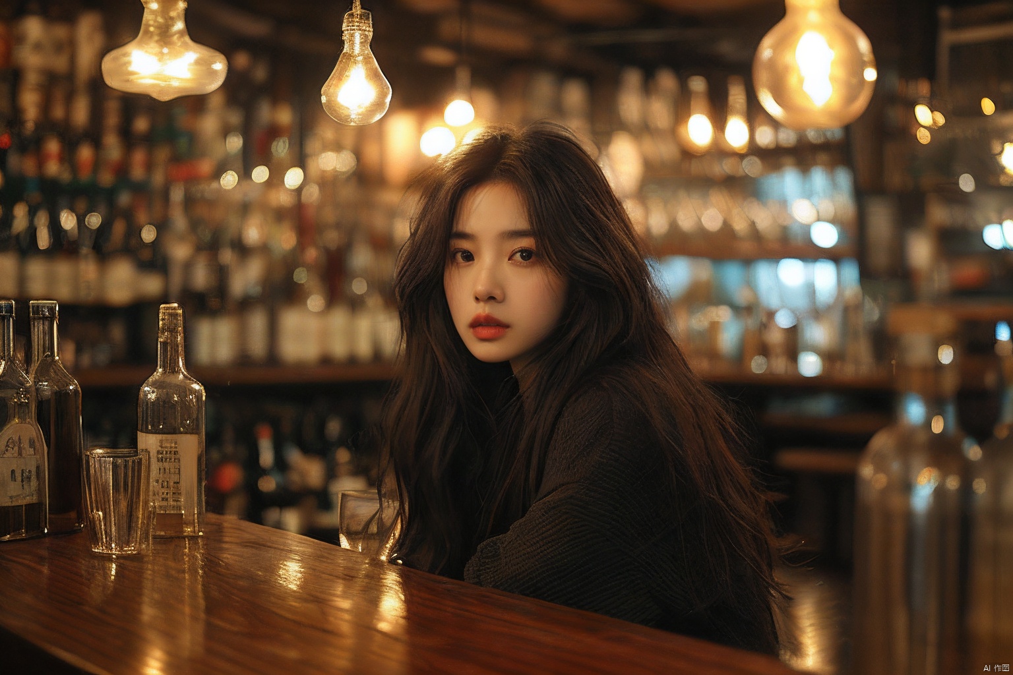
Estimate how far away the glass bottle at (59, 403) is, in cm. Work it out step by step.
Edge pixels: (46, 300), (72, 532)
Physical size: about 30.1 cm
Size in pixels = sqrt((72 - 46)^2 + (532 - 300)^2) = 233 px
Focal length: about 1030 px
Depth = focal length * physical size / size in pixels = 1030 * 30.1 / 233 = 133.1 cm
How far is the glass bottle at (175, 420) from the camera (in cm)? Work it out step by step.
Edge pixels: (172, 303), (170, 536)
Physical size: about 28.6 cm
Size in pixels = sqrt((172 - 170)^2 + (536 - 303)^2) = 233 px
Depth = focal length * physical size / size in pixels = 1030 * 28.6 / 233 = 126.4 cm
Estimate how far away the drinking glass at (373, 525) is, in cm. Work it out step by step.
Edge pixels: (372, 490), (373, 559)
Physical size: about 8.7 cm
Size in pixels = sqrt((373 - 372)^2 + (559 - 490)^2) = 69 px
Depth = focal length * physical size / size in pixels = 1030 * 8.7 / 69 = 129.9 cm
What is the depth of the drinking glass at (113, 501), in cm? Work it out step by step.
Edge pixels: (116, 448), (119, 554)
Physical size: about 11.9 cm
Size in pixels = sqrt((119 - 116)^2 + (554 - 448)^2) = 106 px
Depth = focal length * physical size / size in pixels = 1030 * 11.9 / 106 = 115.6 cm
